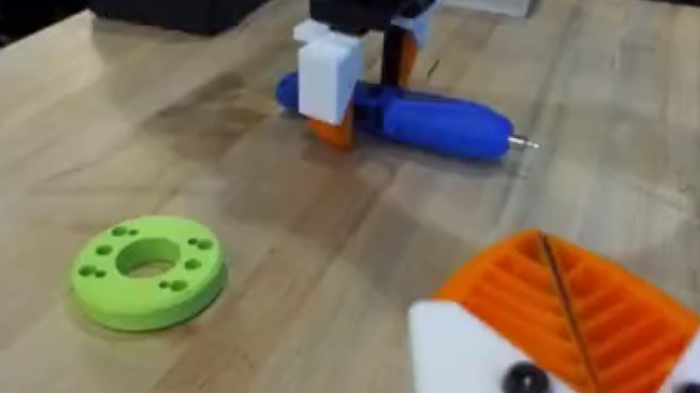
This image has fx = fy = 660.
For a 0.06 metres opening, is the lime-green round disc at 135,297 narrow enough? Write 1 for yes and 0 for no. 0
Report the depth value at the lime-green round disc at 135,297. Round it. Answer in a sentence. Seen from the camera, the lime-green round disc at 135,297 lies at a depth of 37 centimetres.
